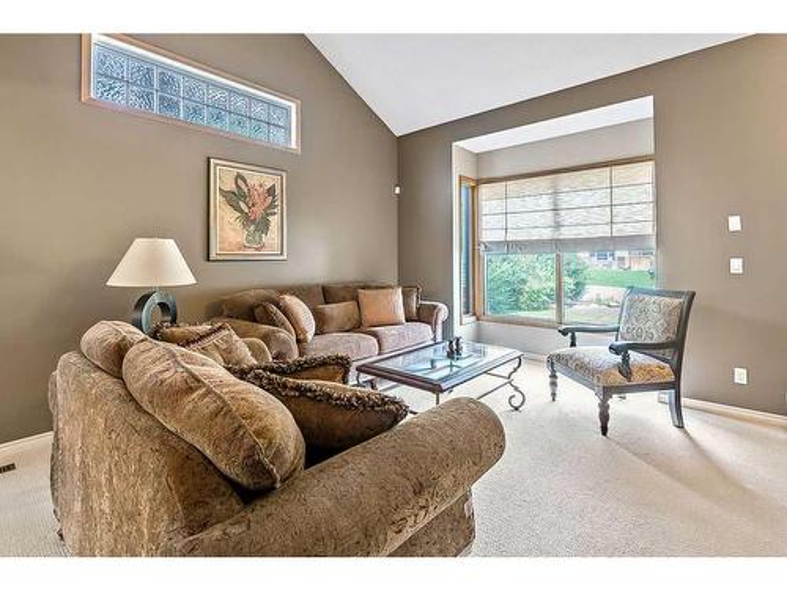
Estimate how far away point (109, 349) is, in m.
1.381
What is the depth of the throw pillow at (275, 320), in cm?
335.5
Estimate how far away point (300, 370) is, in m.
1.495
